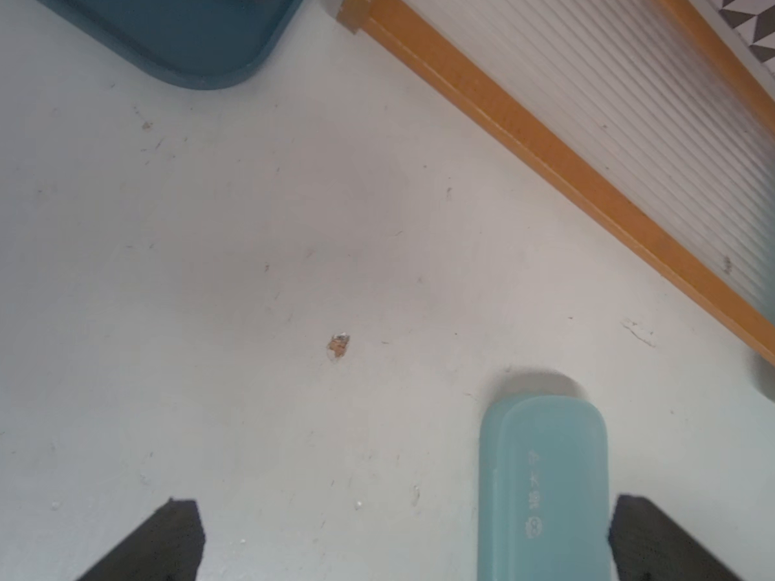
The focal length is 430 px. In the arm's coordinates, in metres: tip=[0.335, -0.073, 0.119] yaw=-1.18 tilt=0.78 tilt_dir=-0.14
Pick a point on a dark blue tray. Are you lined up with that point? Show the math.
Dark blue tray: pixel (158, 22)
Spot straight below the gripper: (278, 432)
Gap right in the picture ≈ -0.058 m
Gap up in the picture ≈ 0.163 m
Picture right, in the arm's axes = (cos(yaw), sin(yaw)) = (cos(-1.18), sin(-1.18)) = (0.381, -0.925)
Picture up, in the arm's axes = (-sin(yaw), cos(yaw)) = (0.925, 0.381)
Move = gap right × picture right + gap up × picture up = -0.058 × (0.381, -0.925) + 0.163 × (0.925, 0.381) = (0.129, 0.116) m
Goal = tip + move = (0.335, -0.073) + (0.129, 0.116) = (0.464, 0.043) m
Distance to move = √(0.129² + 0.116²) = 0.173 m
Lined up (within 0.02 m)? 0.173 ≥ 0.02, so no
